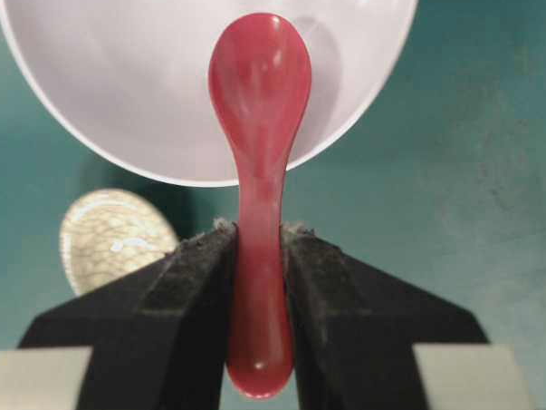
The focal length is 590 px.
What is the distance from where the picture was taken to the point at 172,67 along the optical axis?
0.258 meters

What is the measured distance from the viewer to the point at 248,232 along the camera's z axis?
157mm

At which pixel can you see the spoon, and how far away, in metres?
(260, 125), 0.168 metres

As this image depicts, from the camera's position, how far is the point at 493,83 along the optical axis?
25.4cm

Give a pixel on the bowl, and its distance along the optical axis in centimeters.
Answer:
[115, 97], 23.8 centimeters

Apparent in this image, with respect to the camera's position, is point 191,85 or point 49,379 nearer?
point 49,379

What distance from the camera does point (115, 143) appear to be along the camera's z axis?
0.222 metres

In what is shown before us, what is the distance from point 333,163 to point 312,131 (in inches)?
2.30

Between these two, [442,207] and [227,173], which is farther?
[442,207]

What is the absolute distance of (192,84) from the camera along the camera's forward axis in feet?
0.841

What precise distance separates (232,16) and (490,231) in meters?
0.152

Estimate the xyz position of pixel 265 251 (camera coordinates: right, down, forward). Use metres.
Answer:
(-0.002, 0.012, 0.155)

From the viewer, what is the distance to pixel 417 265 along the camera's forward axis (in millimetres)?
284

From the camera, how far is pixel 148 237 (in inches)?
11.29

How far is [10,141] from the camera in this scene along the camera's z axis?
31.1 centimetres

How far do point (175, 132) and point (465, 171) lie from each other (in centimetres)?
13.0

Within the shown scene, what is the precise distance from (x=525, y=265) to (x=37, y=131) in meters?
0.251

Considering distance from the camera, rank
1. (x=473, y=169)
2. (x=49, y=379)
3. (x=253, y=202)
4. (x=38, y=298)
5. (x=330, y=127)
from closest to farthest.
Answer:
(x=49, y=379) → (x=253, y=202) → (x=330, y=127) → (x=473, y=169) → (x=38, y=298)

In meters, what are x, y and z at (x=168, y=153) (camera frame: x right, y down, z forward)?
(-0.041, -0.020, 0.231)
